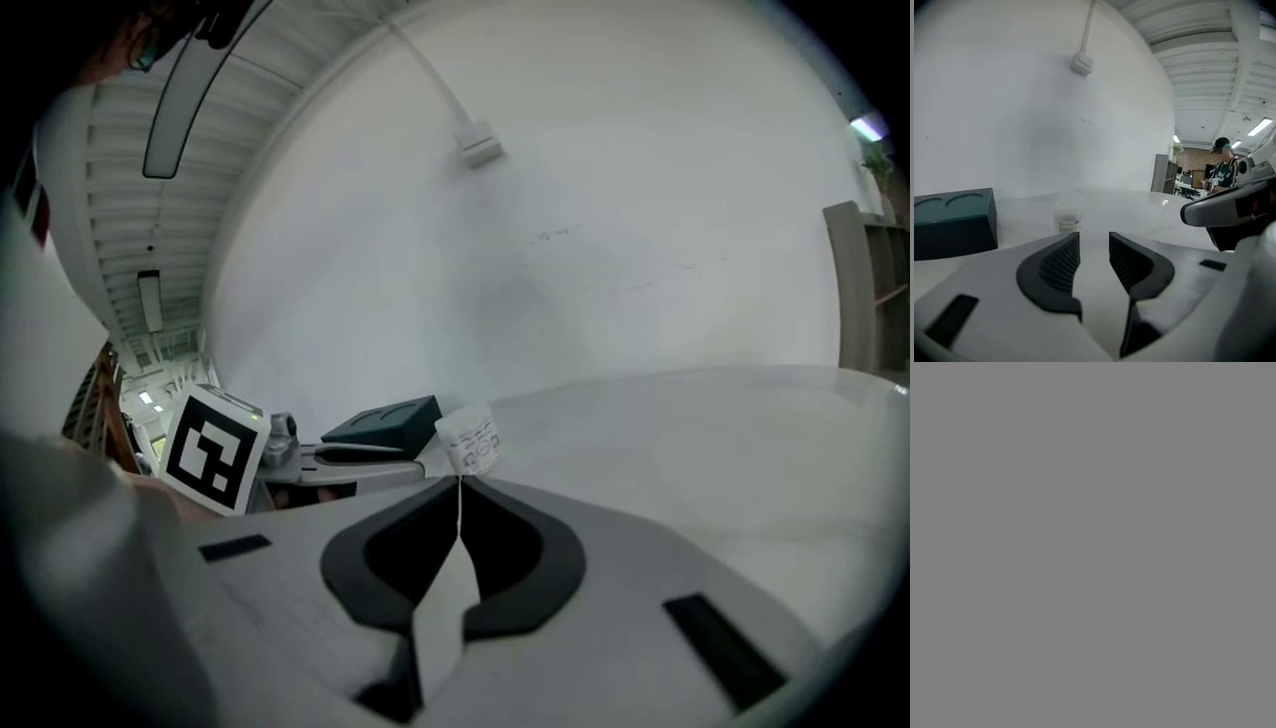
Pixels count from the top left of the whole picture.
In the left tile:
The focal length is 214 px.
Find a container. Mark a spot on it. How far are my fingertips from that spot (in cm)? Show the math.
Where the fingertips would meet: pixel (445, 467), depth: about 10.7 cm
Container: pixel (470, 438), depth: about 24.7 cm
Ahead = object depth - fingertip depth = 24.7 - 10.7 = 14.0 cm
Right of the fingertips: about 2.0 cm
Down from the fingertips: about 3.2 cm
Straight-line distance = sqrt(ahead^2 + right^2 + down^2) = sqrt(14.0^2 + 2.0^2 + 3.2^2) = 14.5 cm
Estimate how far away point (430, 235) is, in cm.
45.2
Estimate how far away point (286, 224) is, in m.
0.620
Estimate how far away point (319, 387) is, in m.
0.745
